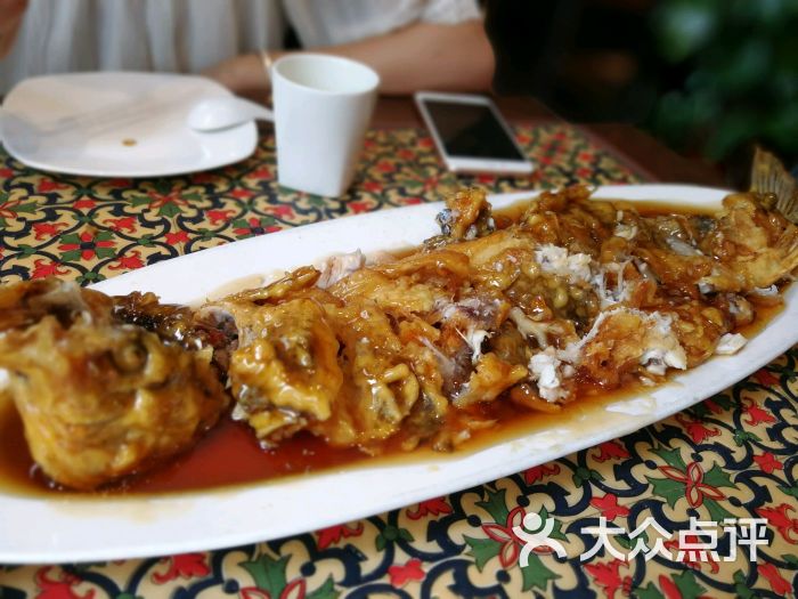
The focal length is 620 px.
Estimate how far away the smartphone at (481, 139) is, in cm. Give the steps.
Edge pixels: (414, 95), (533, 170)
Real span across the view ≈ 11.9 cm
Span in pixels = sqrt((533 - 414)^2 + (170 - 95)^2) = 141 px
Depth = focal length * real span / span in pixels = 620 * 11.9 / 141 = 52.3 cm
